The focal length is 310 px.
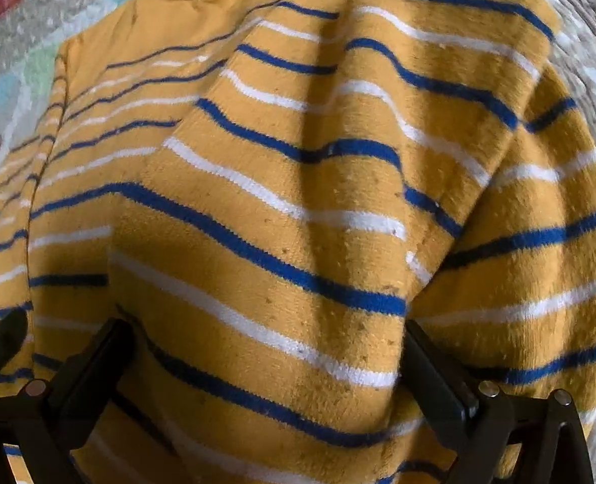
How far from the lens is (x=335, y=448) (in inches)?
2.78

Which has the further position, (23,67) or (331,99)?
(23,67)

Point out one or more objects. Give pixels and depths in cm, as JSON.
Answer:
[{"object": "sweater", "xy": [318, 197], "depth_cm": 8.7}]

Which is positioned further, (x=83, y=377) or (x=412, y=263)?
(x=412, y=263)

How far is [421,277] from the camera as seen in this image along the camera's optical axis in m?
0.092

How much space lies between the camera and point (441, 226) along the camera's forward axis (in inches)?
3.46

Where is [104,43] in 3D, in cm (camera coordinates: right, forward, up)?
(-14.9, 17.1, 15.8)

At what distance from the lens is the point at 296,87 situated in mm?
104

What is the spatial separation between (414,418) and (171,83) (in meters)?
0.184

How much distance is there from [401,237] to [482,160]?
0.034 m

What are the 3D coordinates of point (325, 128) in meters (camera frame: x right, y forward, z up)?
(0.009, 0.092, 0.035)

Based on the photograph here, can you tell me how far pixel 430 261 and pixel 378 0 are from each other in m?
0.098

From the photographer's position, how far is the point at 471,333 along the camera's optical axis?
3.08 inches

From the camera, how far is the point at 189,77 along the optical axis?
13.9 centimetres

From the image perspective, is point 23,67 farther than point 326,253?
Yes

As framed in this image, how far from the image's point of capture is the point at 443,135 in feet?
0.280

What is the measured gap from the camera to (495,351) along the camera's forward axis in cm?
7.1

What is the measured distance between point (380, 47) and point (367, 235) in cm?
6.4
